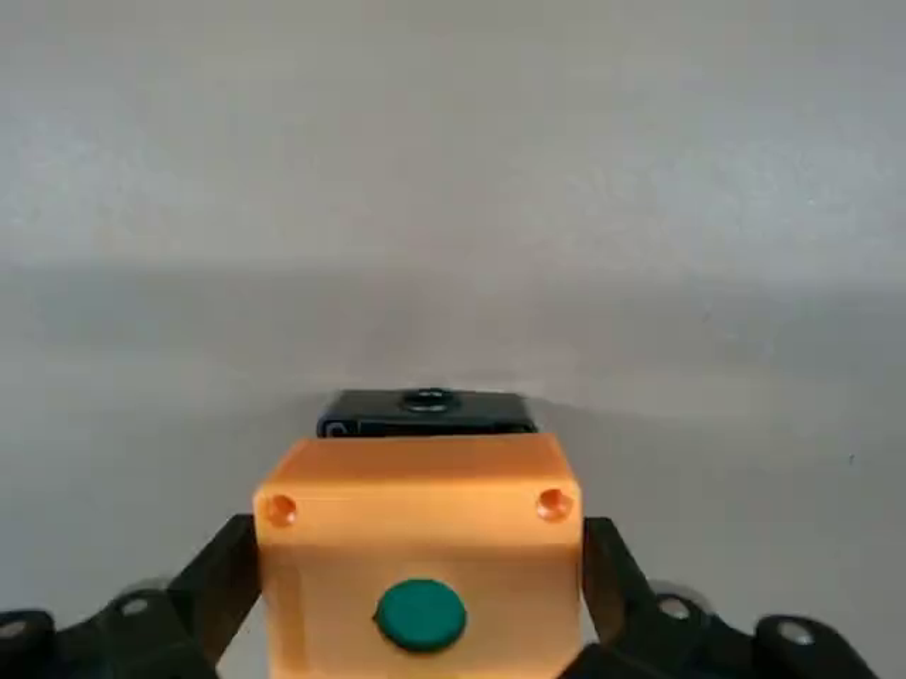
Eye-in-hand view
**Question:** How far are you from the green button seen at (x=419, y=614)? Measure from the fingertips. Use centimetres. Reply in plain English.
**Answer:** Straight-line range from the fingertips to the green button seen at (x=419, y=614): 3.1 cm.

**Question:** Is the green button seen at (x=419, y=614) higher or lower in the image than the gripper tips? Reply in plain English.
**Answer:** The green button seen at (x=419, y=614) is lower in the image.

